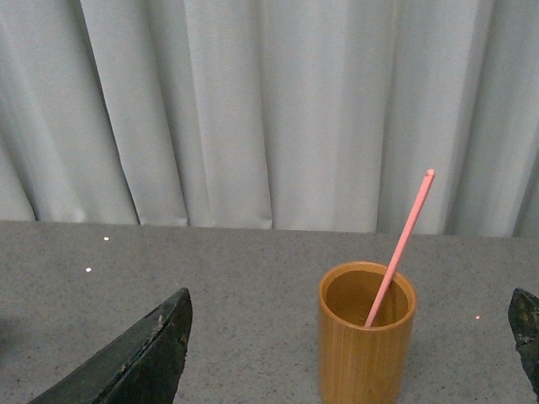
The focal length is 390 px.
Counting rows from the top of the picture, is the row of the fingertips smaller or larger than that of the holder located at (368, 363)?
The row number is smaller for the fingertips.
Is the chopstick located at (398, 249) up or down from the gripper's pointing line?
In the gripper's frame, pointing straight at the chopstick located at (398, 249) requires the gripper to move down.
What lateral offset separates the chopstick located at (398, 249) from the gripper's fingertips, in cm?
From here, 6.6cm right.
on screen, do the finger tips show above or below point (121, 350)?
The finger tips appear above point (121, 350) in the picture.
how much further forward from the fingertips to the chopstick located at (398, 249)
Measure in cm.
It's 19.5cm.
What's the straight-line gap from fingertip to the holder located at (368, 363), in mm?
The fingertips are 237mm from the holder located at (368, 363).
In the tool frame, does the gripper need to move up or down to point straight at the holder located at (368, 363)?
In the end effector's frame, the vertical direction toward the holder located at (368, 363) is down.
